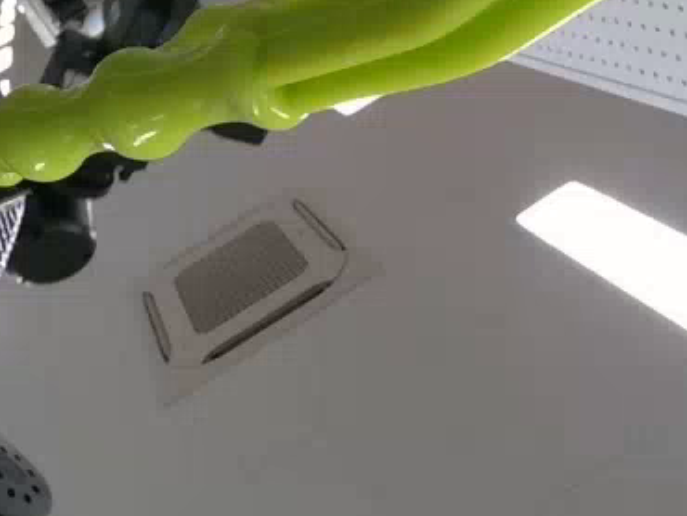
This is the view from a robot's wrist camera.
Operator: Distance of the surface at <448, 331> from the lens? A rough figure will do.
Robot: approx. 247 centimetres
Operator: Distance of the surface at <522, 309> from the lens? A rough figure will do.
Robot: approx. 242 centimetres
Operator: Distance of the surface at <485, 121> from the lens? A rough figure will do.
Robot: approx. 329 centimetres
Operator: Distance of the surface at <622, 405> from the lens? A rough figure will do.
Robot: approx. 204 centimetres
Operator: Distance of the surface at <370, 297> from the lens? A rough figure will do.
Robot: approx. 273 centimetres
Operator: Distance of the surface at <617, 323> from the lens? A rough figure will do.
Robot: approx. 224 centimetres
